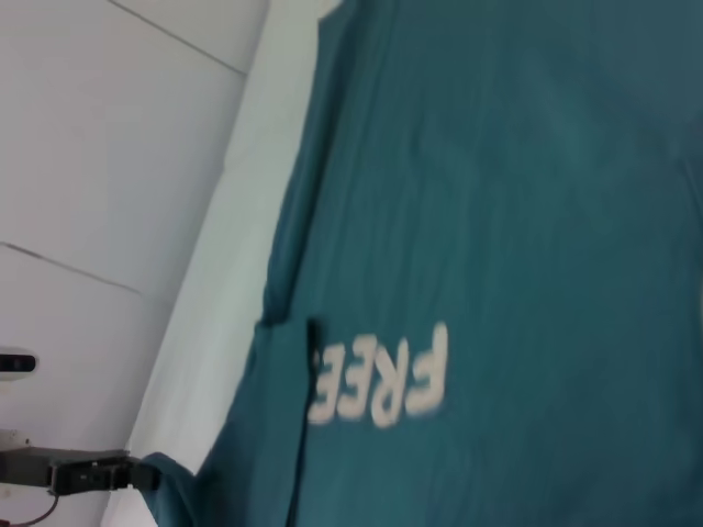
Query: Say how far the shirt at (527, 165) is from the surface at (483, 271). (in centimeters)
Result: 6.5 centimeters.
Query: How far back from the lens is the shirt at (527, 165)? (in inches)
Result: 14.8 inches.
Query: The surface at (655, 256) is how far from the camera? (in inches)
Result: 11.0 inches.
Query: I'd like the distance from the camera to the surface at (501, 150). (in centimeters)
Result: 40.2 centimeters.
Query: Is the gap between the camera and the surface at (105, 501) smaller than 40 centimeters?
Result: No.
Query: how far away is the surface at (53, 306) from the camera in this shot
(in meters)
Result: 0.926 meters.
